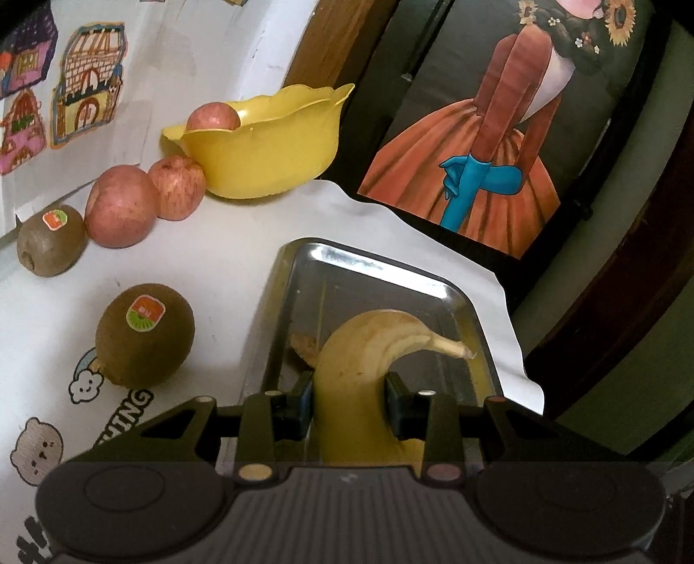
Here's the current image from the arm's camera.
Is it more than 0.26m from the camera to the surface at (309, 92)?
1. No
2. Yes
2.

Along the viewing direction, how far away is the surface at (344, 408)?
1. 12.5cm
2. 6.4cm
1.

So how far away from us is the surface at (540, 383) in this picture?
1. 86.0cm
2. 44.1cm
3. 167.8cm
1.

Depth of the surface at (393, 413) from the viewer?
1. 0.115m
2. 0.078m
1.

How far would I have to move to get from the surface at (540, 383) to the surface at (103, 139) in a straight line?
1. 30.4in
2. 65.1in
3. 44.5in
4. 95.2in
3.

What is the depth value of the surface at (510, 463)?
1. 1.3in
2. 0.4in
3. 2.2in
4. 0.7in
3.

